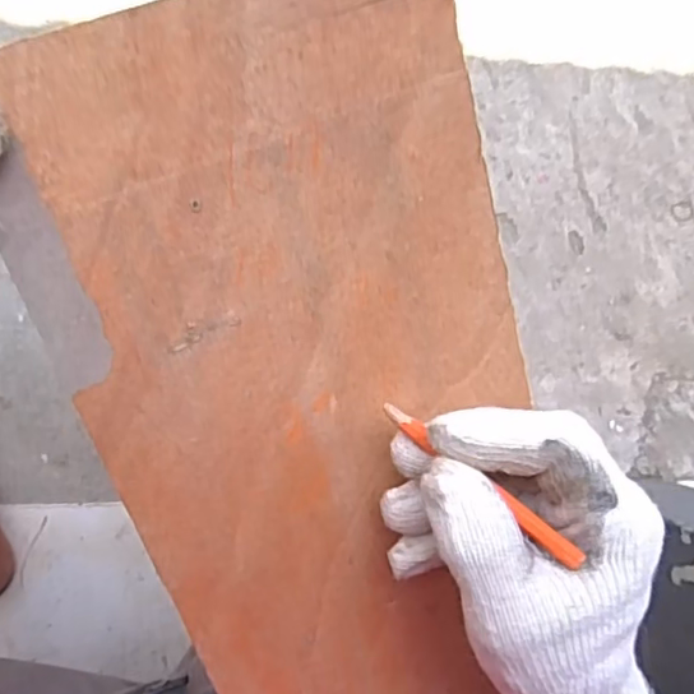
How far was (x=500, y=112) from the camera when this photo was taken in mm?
950

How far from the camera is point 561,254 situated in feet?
2.931

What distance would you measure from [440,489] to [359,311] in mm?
80

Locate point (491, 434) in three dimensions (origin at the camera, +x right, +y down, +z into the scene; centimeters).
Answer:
(5.4, 3.3, 27.1)

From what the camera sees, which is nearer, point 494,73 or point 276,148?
point 276,148

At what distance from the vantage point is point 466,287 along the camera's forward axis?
12.22 inches

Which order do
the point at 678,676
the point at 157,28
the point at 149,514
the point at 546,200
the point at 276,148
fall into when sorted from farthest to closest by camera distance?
the point at 546,200
the point at 678,676
the point at 149,514
the point at 276,148
the point at 157,28

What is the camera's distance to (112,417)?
0.278m

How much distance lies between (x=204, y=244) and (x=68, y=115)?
0.064m

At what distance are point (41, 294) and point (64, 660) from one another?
0.526 m

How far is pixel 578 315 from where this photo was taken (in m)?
0.872

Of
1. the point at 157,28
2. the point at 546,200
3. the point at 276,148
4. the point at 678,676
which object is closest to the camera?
the point at 157,28

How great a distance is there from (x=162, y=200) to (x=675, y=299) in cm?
79.3

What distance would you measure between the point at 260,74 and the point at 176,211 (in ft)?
0.188

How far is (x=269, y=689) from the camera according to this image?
0.342 meters

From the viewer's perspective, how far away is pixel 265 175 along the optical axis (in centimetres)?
26.9

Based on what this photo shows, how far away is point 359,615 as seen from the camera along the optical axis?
346 mm

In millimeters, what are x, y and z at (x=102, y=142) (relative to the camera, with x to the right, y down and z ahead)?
(-86, -71, 247)

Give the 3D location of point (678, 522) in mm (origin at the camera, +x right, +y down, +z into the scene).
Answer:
(269, 144, 598)

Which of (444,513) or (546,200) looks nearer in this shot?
(444,513)

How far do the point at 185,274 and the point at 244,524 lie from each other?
115mm

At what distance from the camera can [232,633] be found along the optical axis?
32.4 cm

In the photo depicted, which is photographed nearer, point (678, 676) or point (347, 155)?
point (347, 155)
